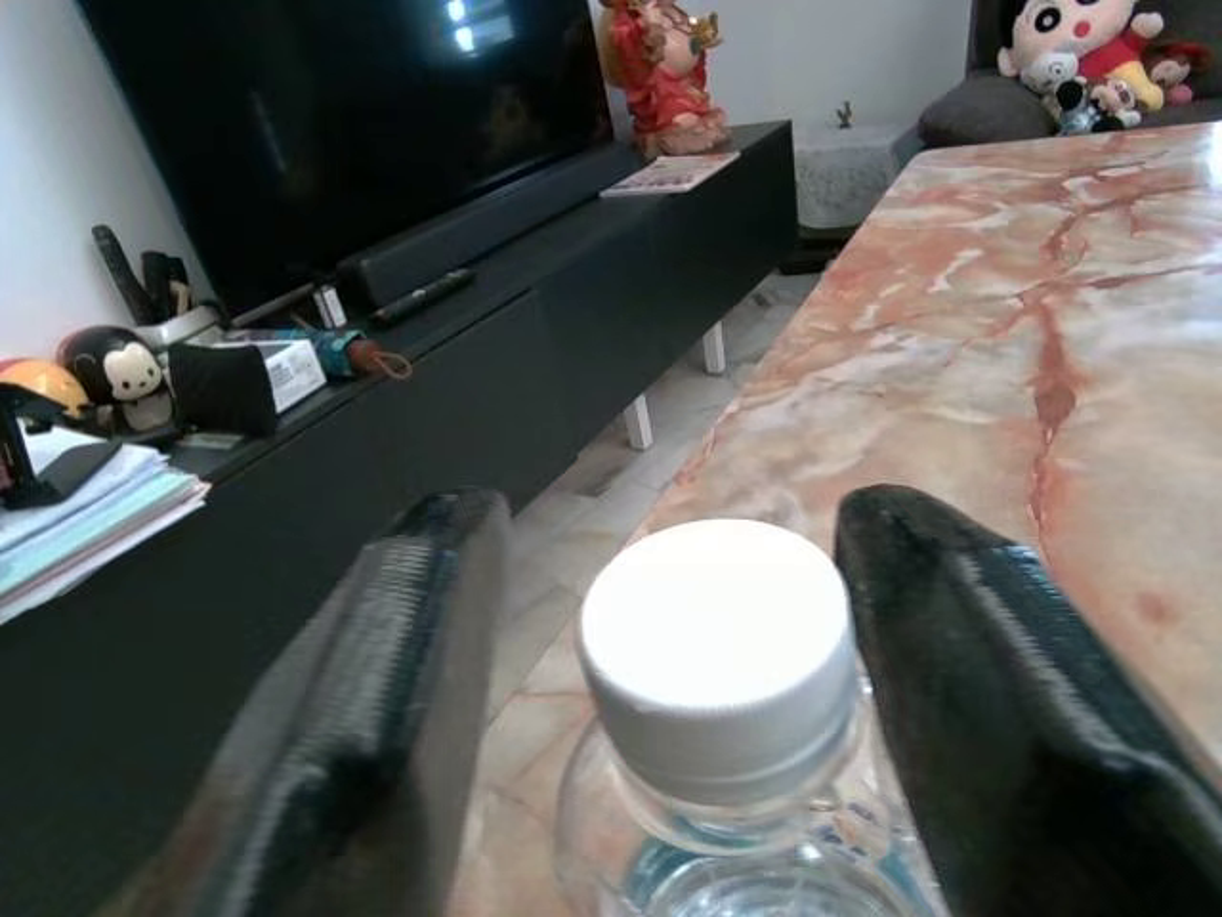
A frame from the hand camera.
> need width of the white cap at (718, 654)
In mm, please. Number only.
27
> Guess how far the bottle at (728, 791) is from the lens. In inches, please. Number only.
3
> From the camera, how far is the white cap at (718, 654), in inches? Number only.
3
